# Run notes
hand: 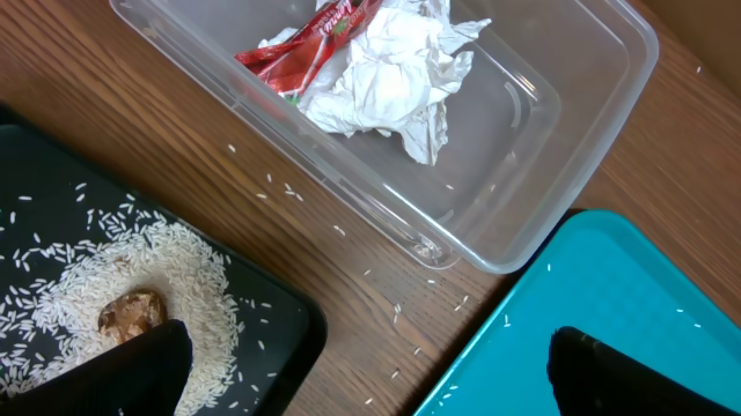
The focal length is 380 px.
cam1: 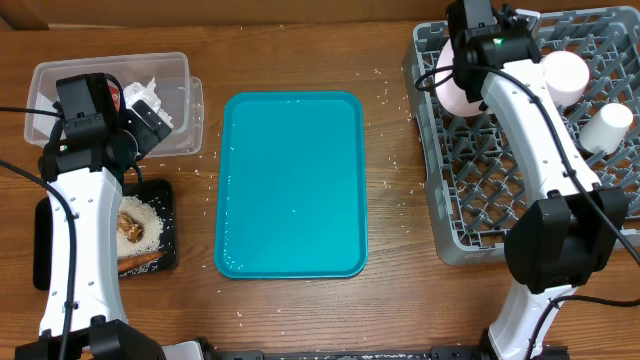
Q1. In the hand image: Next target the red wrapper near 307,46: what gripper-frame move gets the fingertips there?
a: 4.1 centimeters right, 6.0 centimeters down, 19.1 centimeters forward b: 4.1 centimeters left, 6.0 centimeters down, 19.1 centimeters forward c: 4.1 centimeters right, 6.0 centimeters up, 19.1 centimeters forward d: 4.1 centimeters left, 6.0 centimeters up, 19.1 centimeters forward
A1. d: 4.1 centimeters left, 6.0 centimeters up, 19.1 centimeters forward

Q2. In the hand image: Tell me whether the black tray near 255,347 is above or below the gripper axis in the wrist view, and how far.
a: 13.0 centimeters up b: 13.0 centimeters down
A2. b: 13.0 centimeters down

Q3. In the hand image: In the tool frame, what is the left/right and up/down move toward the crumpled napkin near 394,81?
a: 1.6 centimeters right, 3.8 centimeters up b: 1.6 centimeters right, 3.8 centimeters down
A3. a: 1.6 centimeters right, 3.8 centimeters up

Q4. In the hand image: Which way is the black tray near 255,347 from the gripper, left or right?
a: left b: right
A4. a: left

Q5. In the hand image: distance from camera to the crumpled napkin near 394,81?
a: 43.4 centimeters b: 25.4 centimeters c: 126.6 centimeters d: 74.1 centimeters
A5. b: 25.4 centimeters

